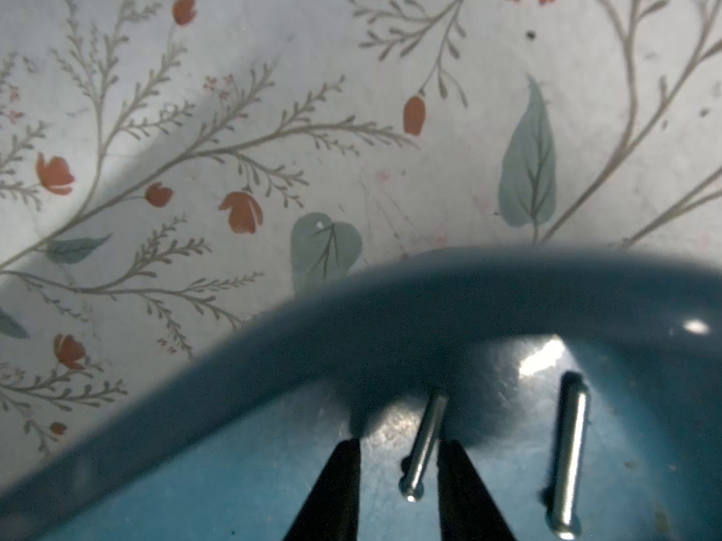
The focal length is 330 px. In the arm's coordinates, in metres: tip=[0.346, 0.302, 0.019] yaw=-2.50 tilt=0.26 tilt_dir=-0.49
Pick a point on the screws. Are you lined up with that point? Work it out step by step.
Screws: at (425, 441)
Spot straight below the gripper: (407, 437)
Gap right in the image ≈ 0.006 m
Gap up in the image ≈ 0.001 m
Image right, in the arm's axes = (cos(yaw), sin(yaw)) = (cos(-2.50), sin(-2.50)) = (-0.801, -0.598)
Image up, in the arm's axes = (-sin(yaw), cos(yaw)) = (0.598, -0.801)
Move = gap right × image right + gap up × image up = 0.006 × (-0.801, -0.598) + 0.001 × (0.598, -0.801) = (-0.004, -0.004) m
Goal = tip + move = (0.346, 0.302) + (-0.004, -0.004) = (0.342, 0.298) m
Length of the move = √((-0.004)² + (-0.004)²) = 0.006 m
Lined up (within 0.02 m)? 0.006 < 0.02, so yes
